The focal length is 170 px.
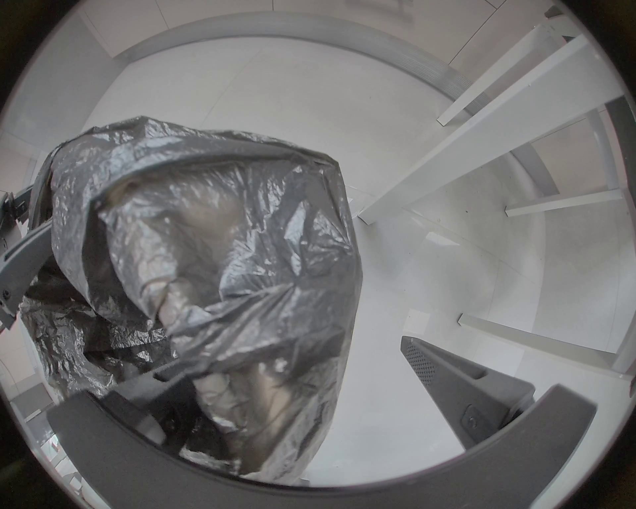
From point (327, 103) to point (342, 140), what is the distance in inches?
4.02

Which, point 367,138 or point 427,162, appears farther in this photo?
point 367,138

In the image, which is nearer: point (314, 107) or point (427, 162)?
point (427, 162)

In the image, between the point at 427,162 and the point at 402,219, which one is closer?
the point at 427,162

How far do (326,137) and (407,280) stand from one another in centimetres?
31.3

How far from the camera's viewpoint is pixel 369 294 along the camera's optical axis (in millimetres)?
293

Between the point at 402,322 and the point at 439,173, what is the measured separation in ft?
0.924

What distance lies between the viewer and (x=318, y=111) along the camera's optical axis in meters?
0.287

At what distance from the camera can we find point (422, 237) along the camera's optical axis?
0.307m

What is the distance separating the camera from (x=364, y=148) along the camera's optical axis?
0.971 ft

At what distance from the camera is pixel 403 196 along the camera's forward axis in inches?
6.63

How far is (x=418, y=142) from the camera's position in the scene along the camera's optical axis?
12.21 inches

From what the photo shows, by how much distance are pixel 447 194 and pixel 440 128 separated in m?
0.192

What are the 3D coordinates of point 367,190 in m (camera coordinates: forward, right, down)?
(0.295, 0.092, -0.117)

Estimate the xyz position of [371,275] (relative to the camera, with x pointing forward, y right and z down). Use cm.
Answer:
(29.4, 9.5, 3.8)

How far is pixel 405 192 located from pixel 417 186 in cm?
1.9

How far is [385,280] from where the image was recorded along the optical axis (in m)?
0.297

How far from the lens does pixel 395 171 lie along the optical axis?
30.3cm

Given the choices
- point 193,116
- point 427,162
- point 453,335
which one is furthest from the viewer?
point 453,335

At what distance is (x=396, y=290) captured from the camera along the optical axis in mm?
299

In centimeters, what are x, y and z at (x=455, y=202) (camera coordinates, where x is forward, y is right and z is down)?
(31.9, 31.6, -11.8)

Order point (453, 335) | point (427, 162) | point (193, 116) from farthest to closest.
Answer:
point (453, 335)
point (193, 116)
point (427, 162)

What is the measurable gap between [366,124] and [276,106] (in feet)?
0.620
